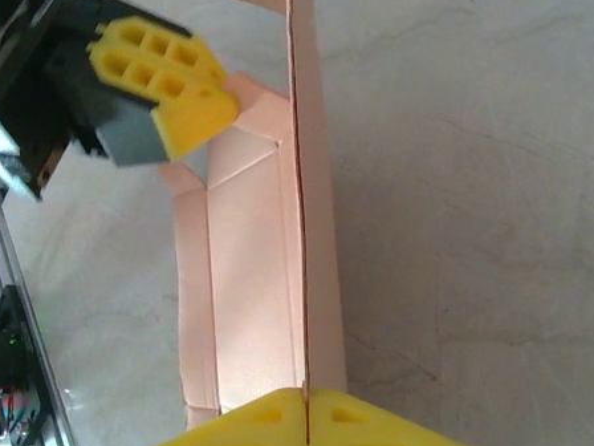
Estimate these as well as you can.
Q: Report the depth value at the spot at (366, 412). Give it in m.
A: 0.080 m
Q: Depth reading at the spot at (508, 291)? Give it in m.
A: 0.225 m
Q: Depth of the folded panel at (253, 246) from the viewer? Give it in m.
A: 0.268 m
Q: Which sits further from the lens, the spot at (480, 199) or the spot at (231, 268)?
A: The spot at (231, 268)
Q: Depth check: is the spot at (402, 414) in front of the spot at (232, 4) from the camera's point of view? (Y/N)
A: Y
